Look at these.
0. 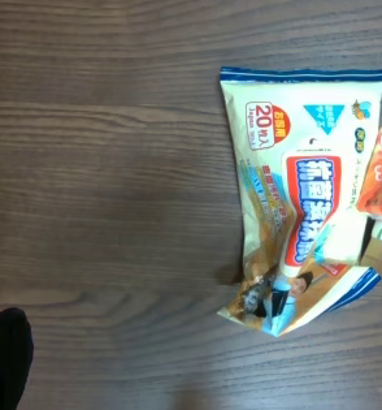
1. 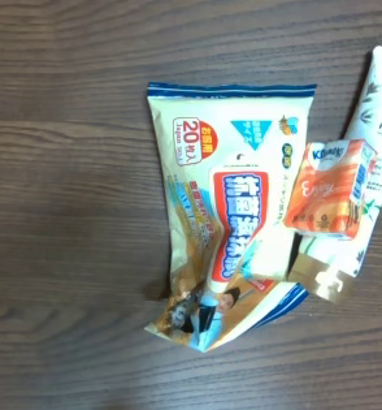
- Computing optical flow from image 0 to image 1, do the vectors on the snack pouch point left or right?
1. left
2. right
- 1
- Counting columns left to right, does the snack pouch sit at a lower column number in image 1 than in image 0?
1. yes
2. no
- 1
